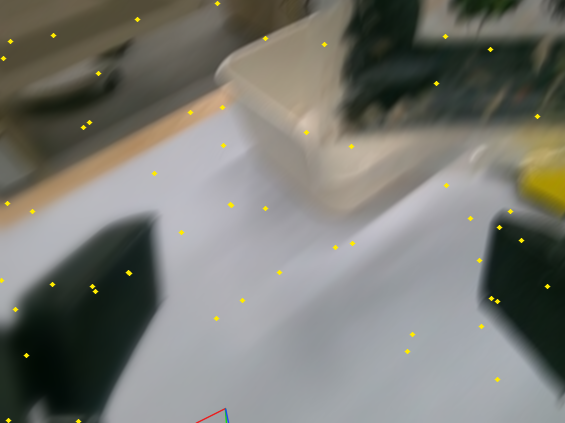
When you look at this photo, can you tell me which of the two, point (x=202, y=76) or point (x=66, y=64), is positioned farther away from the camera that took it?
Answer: Point (x=202, y=76).
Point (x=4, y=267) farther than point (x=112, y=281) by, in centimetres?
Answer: About 25.0cm.
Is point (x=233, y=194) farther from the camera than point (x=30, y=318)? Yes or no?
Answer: Yes.
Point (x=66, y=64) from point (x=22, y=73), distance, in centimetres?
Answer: About 12.8cm.
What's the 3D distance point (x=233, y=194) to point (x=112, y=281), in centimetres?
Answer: About 26.7cm.
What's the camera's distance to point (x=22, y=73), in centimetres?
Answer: About 115.1cm.
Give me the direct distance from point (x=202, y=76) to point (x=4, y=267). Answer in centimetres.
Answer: About 148.6cm.
